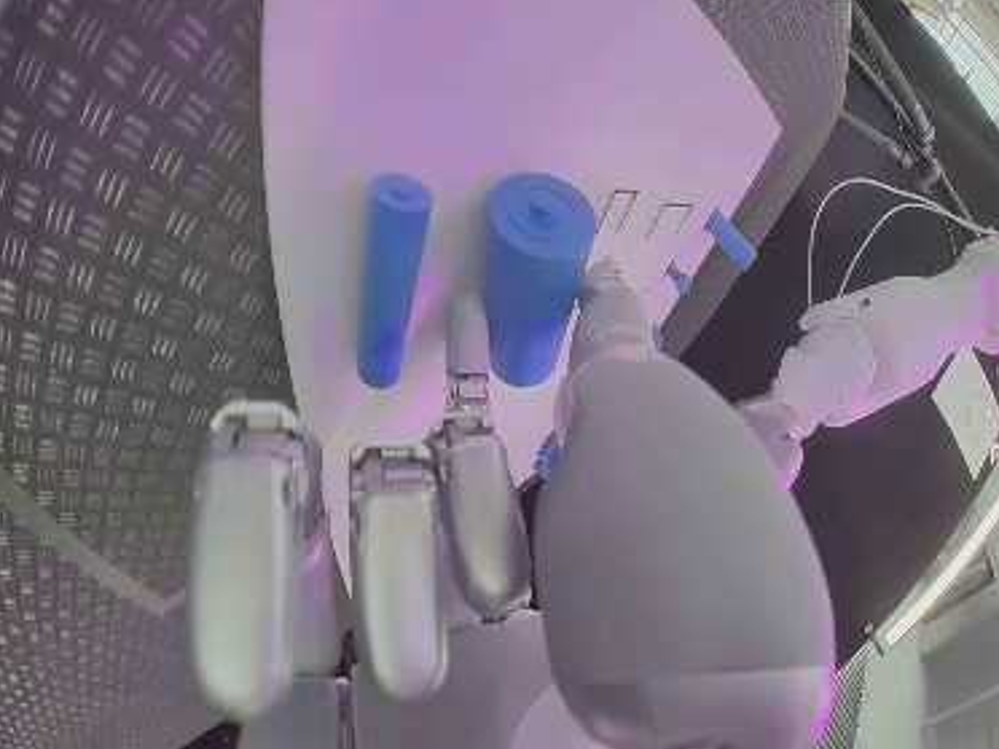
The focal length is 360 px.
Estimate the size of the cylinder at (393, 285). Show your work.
Actual size ≈ 5.0 cm
Opposite edges: (385, 388), (402, 174)
Apparent size = √((402 − 385)² + (388 − 174)²) = 215 px
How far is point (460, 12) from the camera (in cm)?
6.1
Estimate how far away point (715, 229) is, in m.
0.24
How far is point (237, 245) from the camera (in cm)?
6.4
